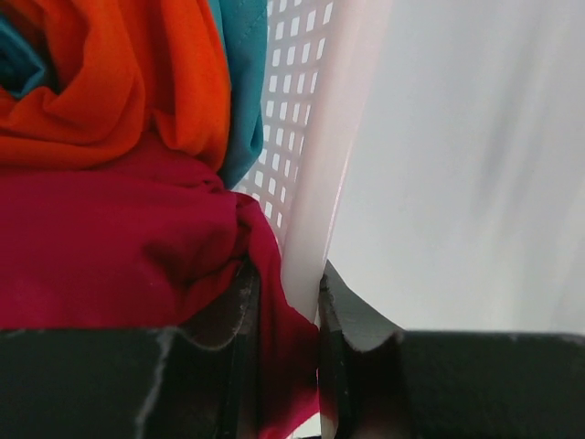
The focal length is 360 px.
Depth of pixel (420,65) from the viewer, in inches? 10.4 in
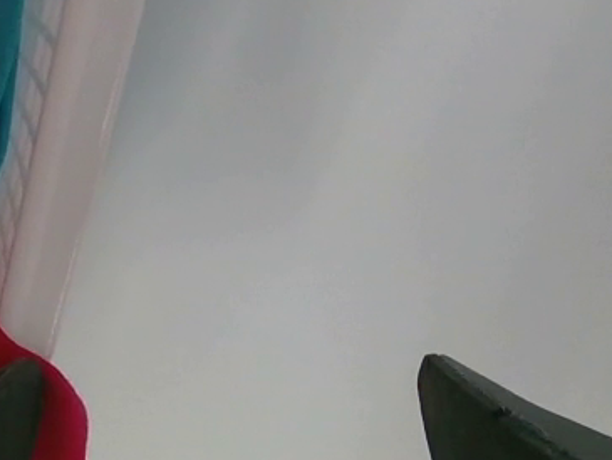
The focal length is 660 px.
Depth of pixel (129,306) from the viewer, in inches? 10.3 in
